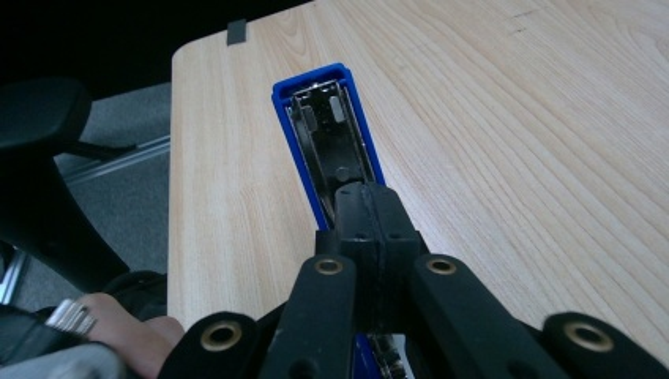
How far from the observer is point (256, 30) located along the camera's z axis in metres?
0.362

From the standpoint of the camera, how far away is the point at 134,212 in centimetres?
109.4

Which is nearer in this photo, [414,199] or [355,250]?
[355,250]

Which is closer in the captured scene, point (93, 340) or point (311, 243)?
point (93, 340)

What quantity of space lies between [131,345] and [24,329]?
2.8 centimetres

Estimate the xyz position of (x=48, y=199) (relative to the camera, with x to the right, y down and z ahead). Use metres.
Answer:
(-0.258, 0.010, 0.308)

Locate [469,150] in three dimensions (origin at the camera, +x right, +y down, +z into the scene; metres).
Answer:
(0.085, -0.024, 0.215)

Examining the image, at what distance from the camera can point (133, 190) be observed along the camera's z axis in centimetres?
115.6

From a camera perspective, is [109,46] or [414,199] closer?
[414,199]

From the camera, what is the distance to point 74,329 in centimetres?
9.9

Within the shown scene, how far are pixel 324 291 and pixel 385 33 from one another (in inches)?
11.85

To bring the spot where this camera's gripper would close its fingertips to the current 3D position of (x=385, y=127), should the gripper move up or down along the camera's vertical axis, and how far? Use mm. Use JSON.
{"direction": "up", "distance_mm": 50}

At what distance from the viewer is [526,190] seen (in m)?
0.191

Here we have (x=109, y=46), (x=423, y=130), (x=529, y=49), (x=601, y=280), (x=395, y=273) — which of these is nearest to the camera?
(x=395, y=273)

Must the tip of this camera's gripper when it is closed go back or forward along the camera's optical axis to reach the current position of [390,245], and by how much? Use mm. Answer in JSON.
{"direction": "back", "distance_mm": 34}

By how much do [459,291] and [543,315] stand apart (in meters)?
0.119

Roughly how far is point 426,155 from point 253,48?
0.723 feet

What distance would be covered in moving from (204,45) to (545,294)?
373 millimetres

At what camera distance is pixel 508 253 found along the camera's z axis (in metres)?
0.172

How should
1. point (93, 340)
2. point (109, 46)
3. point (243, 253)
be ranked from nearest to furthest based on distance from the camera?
point (93, 340), point (243, 253), point (109, 46)

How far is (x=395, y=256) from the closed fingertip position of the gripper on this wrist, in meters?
0.035

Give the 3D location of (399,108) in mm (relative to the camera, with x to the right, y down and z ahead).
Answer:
(48, -59, 250)

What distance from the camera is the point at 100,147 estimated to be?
1.247 m

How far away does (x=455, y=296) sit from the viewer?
62 mm

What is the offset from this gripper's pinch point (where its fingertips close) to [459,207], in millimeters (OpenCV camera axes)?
(62, 4, 80)

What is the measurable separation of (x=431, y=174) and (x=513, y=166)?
47 millimetres

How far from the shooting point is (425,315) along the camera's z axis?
0.206 ft
